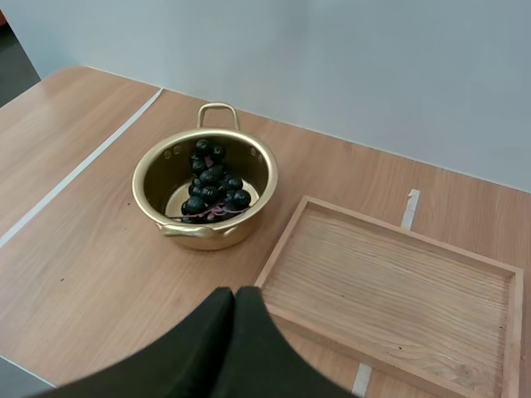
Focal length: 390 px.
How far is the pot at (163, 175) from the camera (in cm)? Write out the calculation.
Physical size: about 16.0 cm
Edges: (169, 138), (251, 232)
Size in pixels = sqrt((251 - 169)^2 + (232 - 138)^2) = 125 px
Depth = focal length * physical size / size in pixels = 390 * 16.0 / 125 = 49.9 cm
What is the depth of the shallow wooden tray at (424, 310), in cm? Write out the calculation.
Physical size: about 26.1 cm
Edges: (278, 243), (519, 350)
Size in pixels = sqrt((519 - 278)^2 + (350 - 243)^2) = 264 px
Depth = focal length * physical size / size in pixels = 390 * 26.1 / 264 = 38.6 cm
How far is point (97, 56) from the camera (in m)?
0.699
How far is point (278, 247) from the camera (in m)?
0.444
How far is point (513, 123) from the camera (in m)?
0.474
